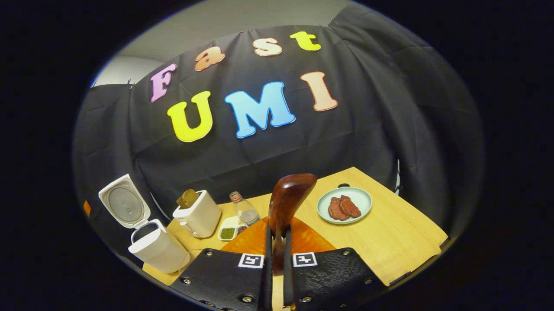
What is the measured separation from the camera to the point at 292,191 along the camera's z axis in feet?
0.292

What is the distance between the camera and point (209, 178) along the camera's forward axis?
848 millimetres

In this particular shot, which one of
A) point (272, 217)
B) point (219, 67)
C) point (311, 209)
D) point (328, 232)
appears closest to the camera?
point (272, 217)

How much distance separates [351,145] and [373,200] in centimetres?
52.3

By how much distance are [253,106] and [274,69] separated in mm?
327

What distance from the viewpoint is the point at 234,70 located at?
2.337 ft

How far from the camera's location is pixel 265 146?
0.830 m

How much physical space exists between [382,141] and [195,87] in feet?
4.443

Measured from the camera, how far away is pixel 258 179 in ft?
2.858

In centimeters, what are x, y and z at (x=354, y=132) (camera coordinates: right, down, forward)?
(51.5, -19.0, 82.1)

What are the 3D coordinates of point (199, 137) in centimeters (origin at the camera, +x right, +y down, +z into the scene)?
(-48.8, -14.2, 77.7)

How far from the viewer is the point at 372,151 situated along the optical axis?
816 mm

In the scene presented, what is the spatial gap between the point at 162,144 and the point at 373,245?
1.275m

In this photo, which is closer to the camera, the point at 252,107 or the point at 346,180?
the point at 346,180

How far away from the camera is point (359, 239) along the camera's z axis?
0.281m

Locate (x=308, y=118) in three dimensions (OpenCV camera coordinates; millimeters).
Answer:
(190, -268, 808)

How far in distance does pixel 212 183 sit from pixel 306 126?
0.737 m

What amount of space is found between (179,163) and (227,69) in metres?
0.796

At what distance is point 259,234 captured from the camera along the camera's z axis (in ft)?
0.325

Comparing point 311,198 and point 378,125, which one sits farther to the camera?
point 378,125

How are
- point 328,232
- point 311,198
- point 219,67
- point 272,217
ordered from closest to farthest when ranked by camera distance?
point 272,217 < point 328,232 < point 311,198 < point 219,67

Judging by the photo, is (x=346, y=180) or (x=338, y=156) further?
(x=338, y=156)

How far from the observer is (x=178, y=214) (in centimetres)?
41.0
